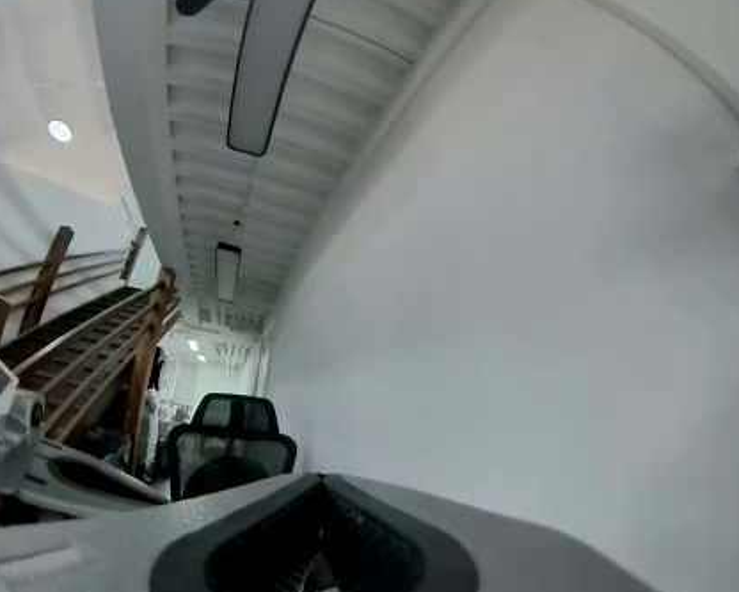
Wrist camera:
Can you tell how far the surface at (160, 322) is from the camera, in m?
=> 2.188m
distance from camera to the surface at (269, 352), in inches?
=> 108.2in
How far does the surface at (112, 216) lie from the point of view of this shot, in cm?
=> 291.9cm
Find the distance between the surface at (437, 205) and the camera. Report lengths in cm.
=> 69.4cm
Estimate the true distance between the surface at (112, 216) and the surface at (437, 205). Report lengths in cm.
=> 462.6cm
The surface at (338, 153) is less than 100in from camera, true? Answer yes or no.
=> yes
